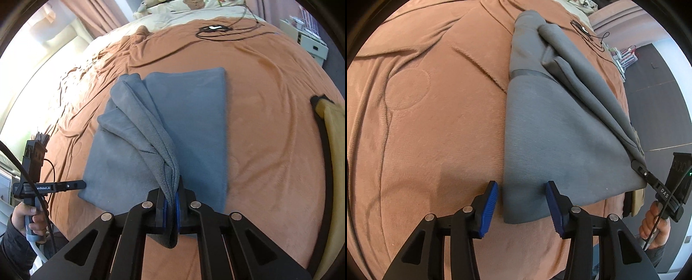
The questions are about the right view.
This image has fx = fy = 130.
<question>What is the distance between the brown blanket at column 433, row 129 and the grey garment at column 551, row 140, measured point to point in centimetres? No need to be exact.</question>
<answer>around 12 cm</answer>
<question>How far off is the brown blanket at column 433, row 129 from whoever took this picture in centimetres? No need to be exact.</question>
<answer>around 10 cm</answer>
<question>Distance between the point at column 567, row 202 and the point at column 505, row 220 please
Give it in centimetres. No need to be exact.</question>
<answer>around 7 cm</answer>
<question>How far away from the viewer does the grey garment at column 551, row 140 sit in centimetres? No need to be exact.</question>
<answer>around 14 cm</answer>
